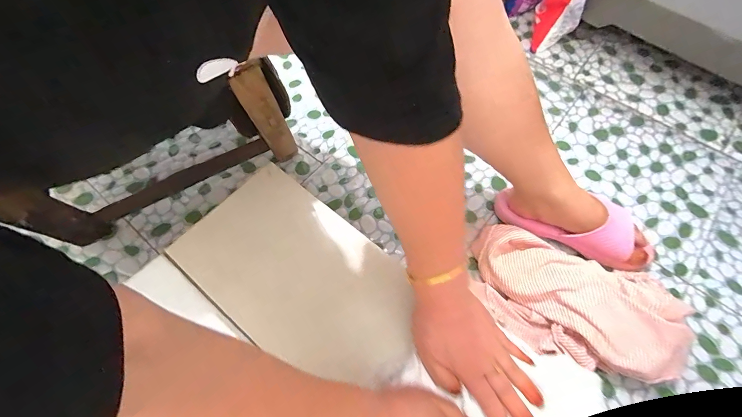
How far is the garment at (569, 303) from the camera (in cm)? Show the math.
Endpoints: (474, 255), (693, 333)
Actual size ≈ 33.3 cm
Size in the image = sqrt((693 - 474)^2 + (333 - 255)^2) = 232 px
Focal length ≈ 340 px
Distance = focal length * actual size / size in the image = 340 * 33.3 / 232 = 48.8 cm
